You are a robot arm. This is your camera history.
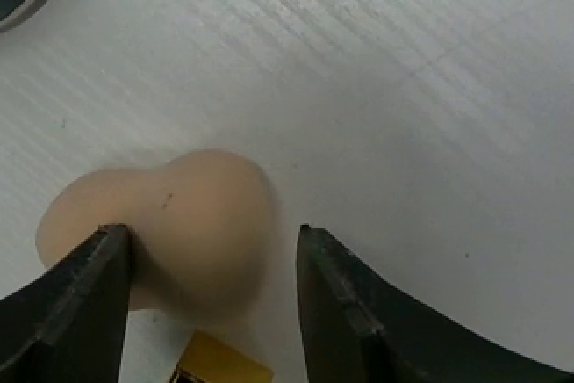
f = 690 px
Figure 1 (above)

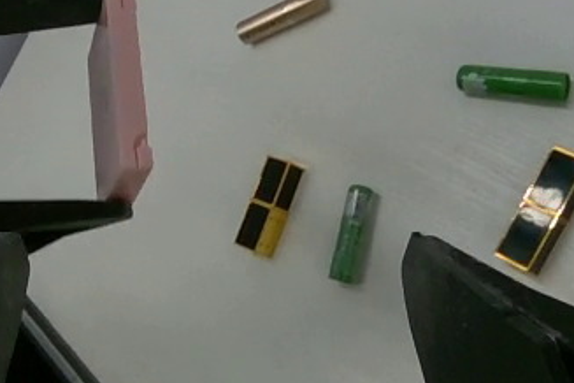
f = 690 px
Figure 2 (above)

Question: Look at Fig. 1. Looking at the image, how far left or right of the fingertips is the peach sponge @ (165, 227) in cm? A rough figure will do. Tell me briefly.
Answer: Taken left-right from the claw, the peach sponge @ (165, 227) is located 1 centimeter to the left.

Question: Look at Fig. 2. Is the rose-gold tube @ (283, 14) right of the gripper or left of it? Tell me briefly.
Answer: The lateral correction needed for the rose-gold tube @ (283, 14) is to the right.

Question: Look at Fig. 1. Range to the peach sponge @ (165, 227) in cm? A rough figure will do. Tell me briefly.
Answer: The distance between the lens and the peach sponge @ (165, 227) is 15 centimeters.

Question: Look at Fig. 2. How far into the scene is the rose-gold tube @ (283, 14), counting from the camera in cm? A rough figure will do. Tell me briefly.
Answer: The estimated depth of the rose-gold tube @ (283, 14) from the camera is 57 centimeters.

